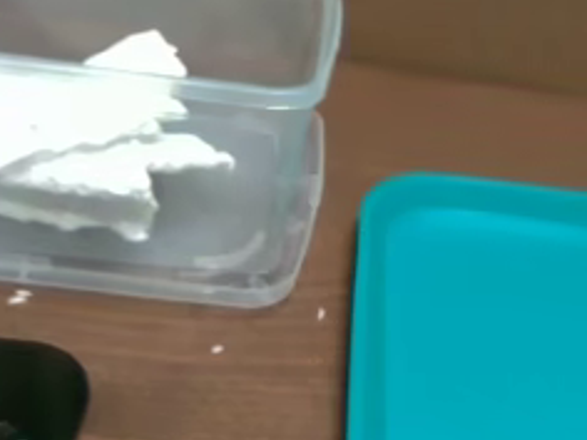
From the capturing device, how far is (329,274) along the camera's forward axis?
1.288 feet

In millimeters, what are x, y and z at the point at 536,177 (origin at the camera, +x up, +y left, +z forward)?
(26, -152, 488)

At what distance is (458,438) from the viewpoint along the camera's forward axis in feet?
1.020

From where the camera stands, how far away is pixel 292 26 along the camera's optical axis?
0.471 metres

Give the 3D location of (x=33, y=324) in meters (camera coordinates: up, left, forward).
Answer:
(-0.042, 0.103, 0.351)

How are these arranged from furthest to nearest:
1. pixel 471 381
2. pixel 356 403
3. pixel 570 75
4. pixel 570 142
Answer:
1. pixel 570 75
2. pixel 570 142
3. pixel 471 381
4. pixel 356 403

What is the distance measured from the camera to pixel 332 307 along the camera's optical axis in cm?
37.4

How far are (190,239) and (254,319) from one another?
44 mm

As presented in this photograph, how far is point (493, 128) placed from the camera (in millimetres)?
543

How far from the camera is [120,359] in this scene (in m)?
0.337

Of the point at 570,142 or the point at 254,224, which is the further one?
the point at 570,142

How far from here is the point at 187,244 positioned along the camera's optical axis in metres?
0.364

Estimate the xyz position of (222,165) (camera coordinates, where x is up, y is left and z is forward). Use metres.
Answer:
(0.022, 0.027, 0.333)

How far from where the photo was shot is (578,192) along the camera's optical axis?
0.444 metres

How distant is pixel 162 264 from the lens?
0.368 meters

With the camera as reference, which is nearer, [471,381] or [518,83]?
[471,381]

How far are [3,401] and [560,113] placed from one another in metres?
0.431

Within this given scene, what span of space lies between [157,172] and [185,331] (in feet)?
0.221

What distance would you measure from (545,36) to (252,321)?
0.354m

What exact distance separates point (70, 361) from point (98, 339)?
0.248 feet

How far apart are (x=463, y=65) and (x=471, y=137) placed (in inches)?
4.19

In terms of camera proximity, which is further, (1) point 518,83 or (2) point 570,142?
(1) point 518,83

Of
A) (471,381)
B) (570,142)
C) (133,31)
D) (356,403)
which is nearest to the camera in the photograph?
(356,403)
